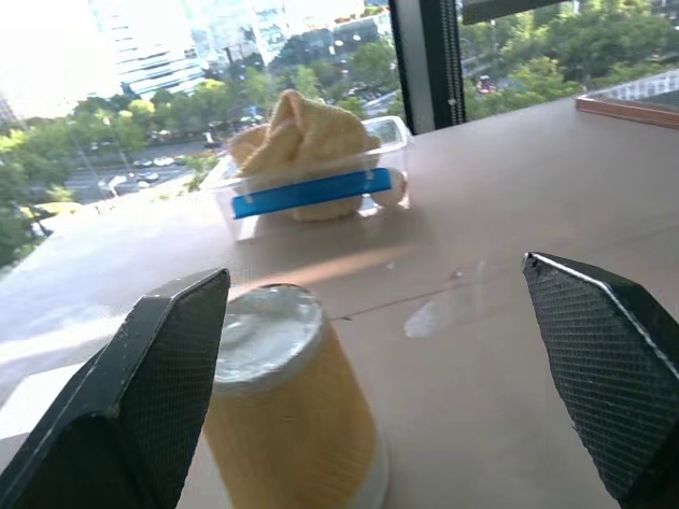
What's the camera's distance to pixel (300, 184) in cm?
39.4 cm from the camera.
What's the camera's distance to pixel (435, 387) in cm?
21.7 cm from the camera.
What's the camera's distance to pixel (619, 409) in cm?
6.8 cm from the camera.
